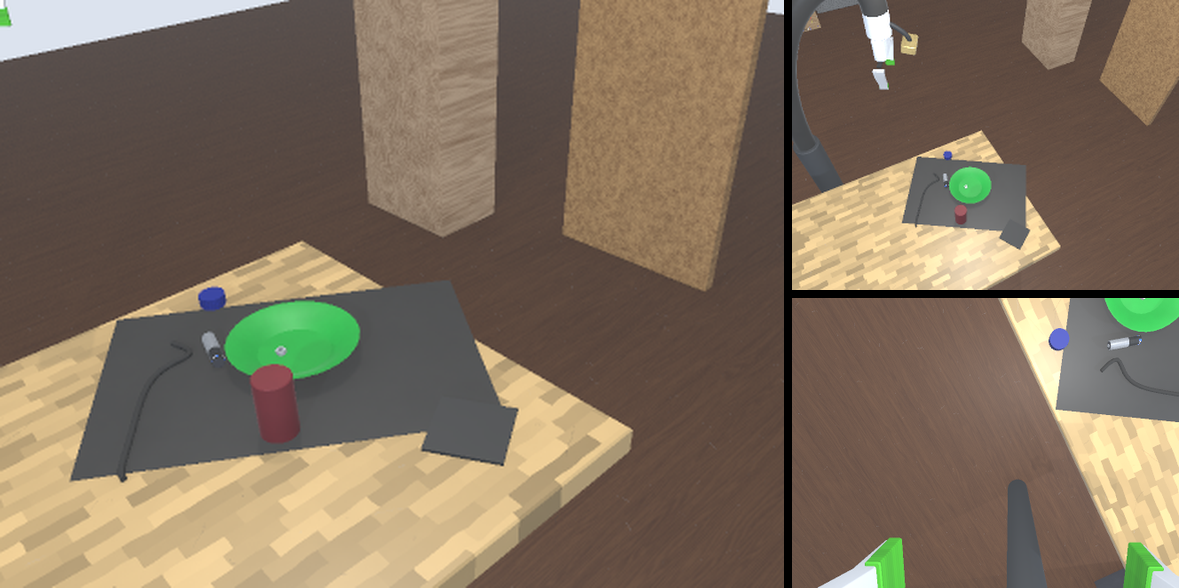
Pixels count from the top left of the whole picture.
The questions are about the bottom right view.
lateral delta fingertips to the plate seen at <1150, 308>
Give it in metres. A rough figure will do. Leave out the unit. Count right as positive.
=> 0.21
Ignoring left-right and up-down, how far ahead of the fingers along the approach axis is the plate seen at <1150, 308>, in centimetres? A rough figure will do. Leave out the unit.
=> 31
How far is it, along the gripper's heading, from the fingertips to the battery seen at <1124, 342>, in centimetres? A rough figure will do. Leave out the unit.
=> 30
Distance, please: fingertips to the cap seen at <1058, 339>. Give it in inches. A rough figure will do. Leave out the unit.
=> 14
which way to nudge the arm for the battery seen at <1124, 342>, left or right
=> right
